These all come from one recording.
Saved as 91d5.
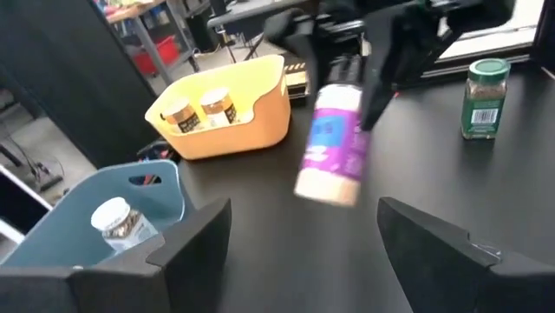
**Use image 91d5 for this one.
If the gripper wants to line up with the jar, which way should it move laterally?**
right

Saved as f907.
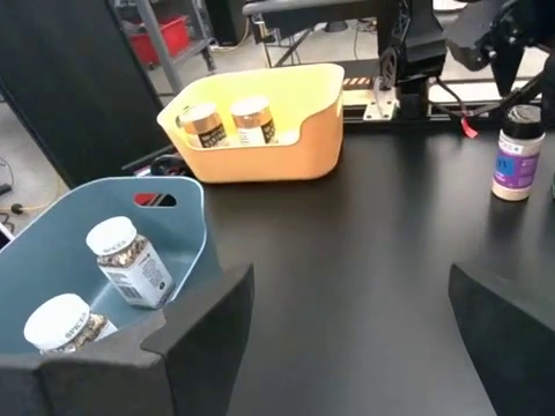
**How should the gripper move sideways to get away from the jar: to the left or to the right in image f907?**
right

